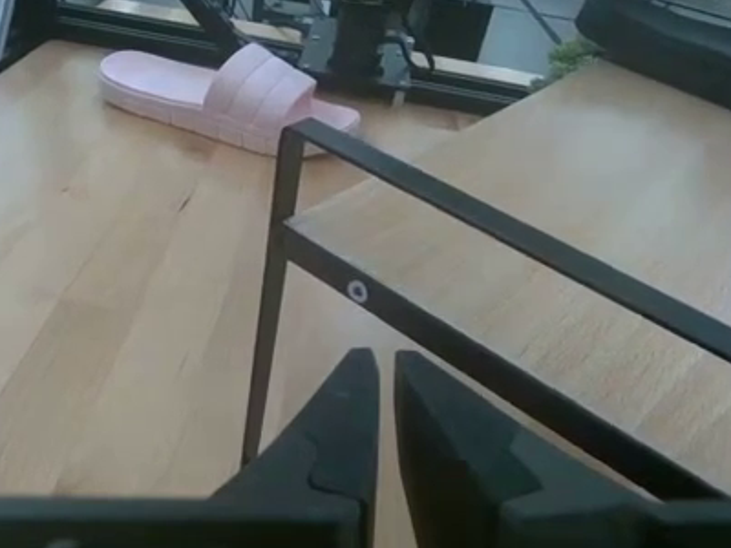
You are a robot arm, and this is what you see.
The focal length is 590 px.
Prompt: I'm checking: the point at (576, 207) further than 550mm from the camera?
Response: no

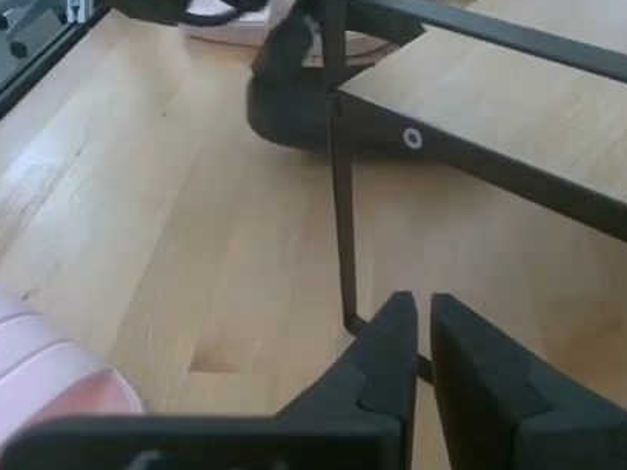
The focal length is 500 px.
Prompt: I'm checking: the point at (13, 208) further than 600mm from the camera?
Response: no

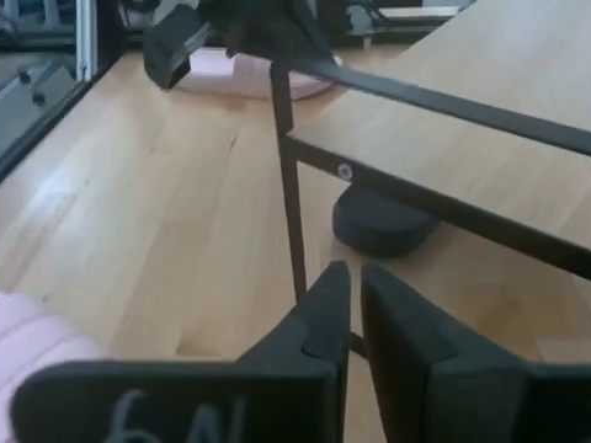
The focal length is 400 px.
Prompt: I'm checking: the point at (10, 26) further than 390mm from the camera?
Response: yes

